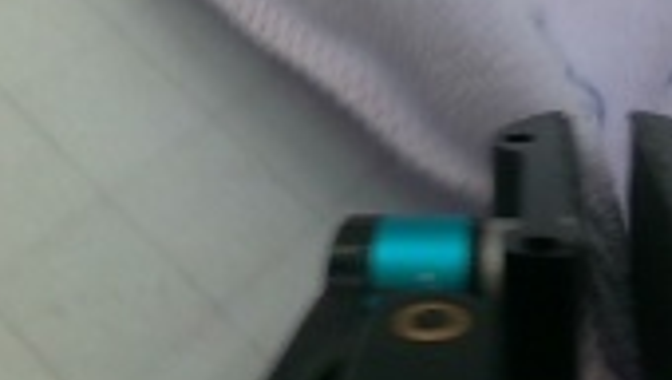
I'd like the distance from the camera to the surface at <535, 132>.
Roughly 9.5 cm.
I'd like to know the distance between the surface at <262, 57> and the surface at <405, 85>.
Best guess: 2.9 cm.
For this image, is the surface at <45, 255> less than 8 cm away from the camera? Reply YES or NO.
NO
